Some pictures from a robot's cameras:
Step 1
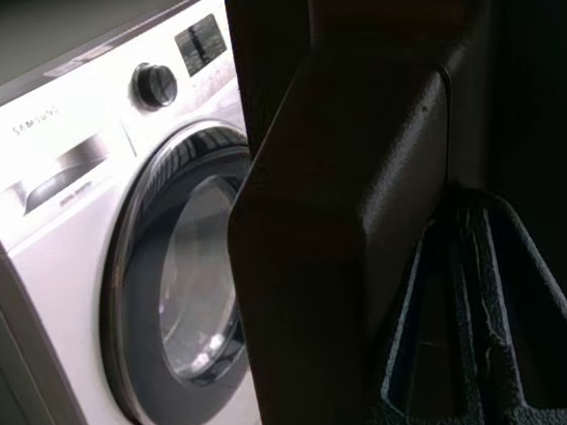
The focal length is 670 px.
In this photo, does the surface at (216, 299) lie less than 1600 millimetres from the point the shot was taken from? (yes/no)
Yes.

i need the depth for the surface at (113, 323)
Approx. 834 millimetres.

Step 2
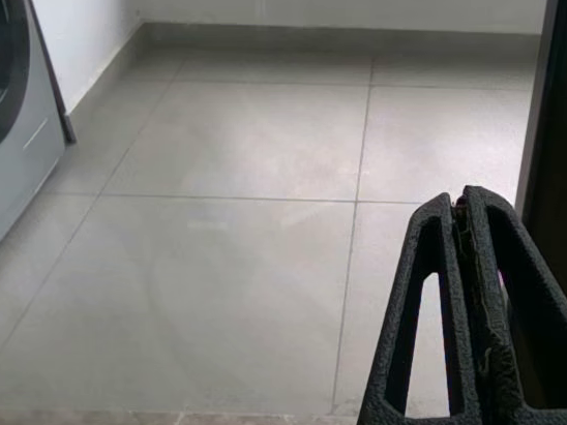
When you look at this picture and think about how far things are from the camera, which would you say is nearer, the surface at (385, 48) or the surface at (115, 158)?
The surface at (115, 158).

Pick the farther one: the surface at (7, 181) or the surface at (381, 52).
The surface at (381, 52).

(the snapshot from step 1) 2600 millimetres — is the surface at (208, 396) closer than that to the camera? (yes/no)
Yes.

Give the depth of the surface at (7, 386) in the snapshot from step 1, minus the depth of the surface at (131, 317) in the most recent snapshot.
-408 millimetres.

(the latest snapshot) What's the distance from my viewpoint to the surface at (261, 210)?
Approx. 1421 millimetres.

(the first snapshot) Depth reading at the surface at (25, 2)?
Approx. 1020 millimetres.

